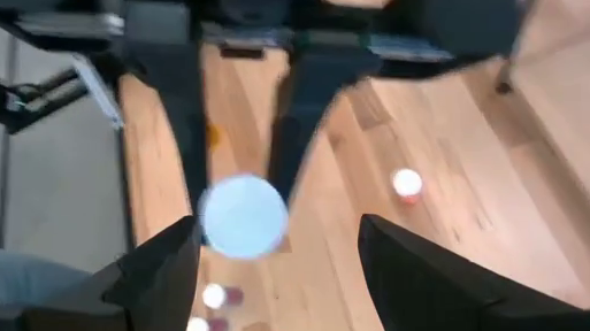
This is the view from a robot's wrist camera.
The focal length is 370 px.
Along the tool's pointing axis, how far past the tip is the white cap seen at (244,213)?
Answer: 0.4 in
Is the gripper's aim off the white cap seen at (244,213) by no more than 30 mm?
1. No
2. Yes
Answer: 2
